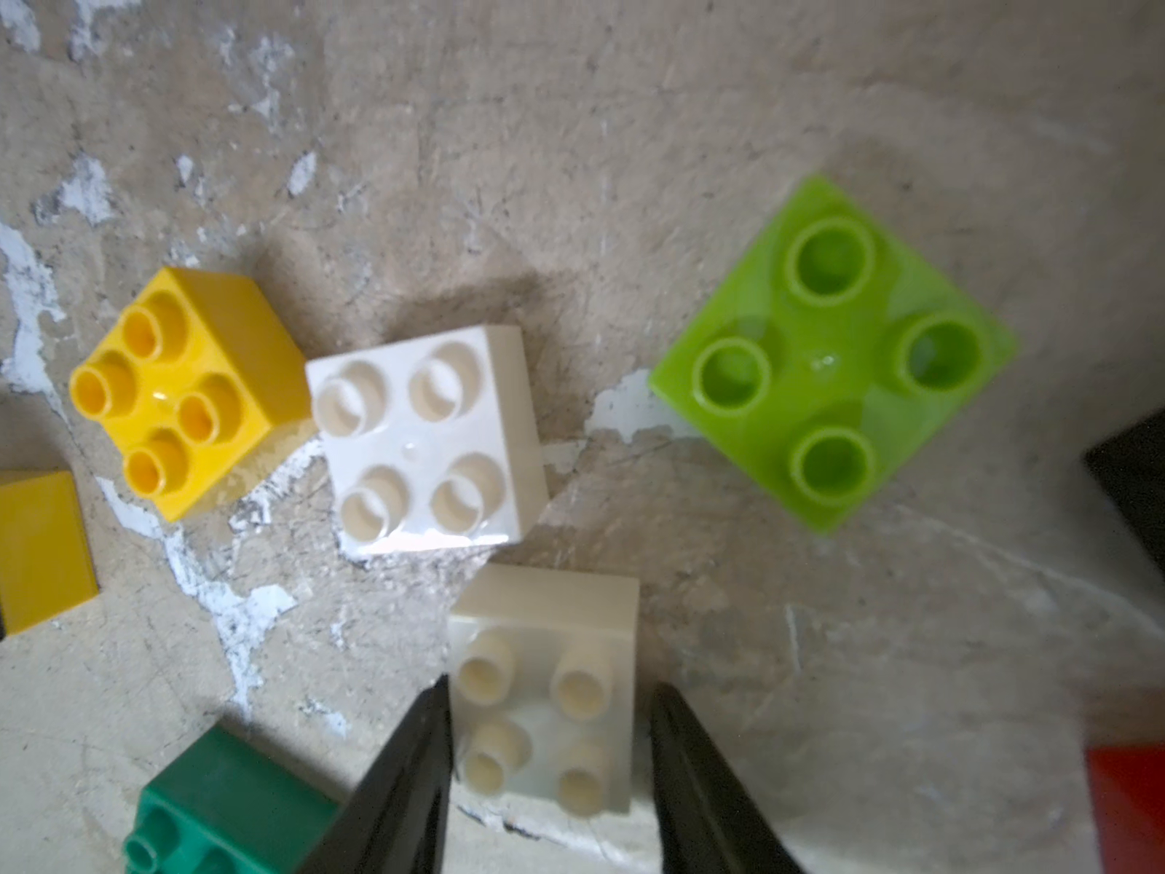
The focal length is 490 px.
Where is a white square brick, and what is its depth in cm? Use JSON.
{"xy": [540, 626], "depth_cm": 8.0}
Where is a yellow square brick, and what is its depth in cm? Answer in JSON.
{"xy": [191, 384], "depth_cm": 8.6}
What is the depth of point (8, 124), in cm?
10.9
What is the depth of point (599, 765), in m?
0.079
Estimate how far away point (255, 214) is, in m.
0.099
